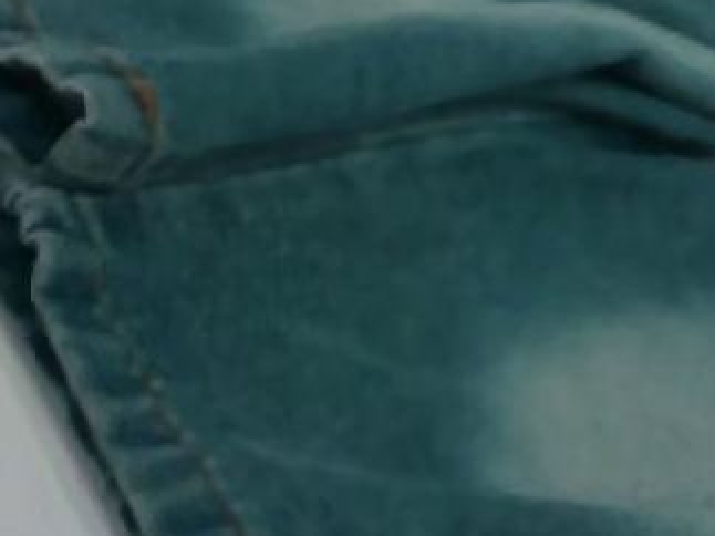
How far off is the hems at (87, 147) from whoever took this picture?

24.7 cm

At what distance from the camera does pixel (280, 497) appear?

23.8 cm

What's nearer the camera in this picture, pixel (213, 40) or pixel (156, 89)?

pixel (156, 89)

Can you tell how far pixel (525, 433) is from the camera?

29.0 cm

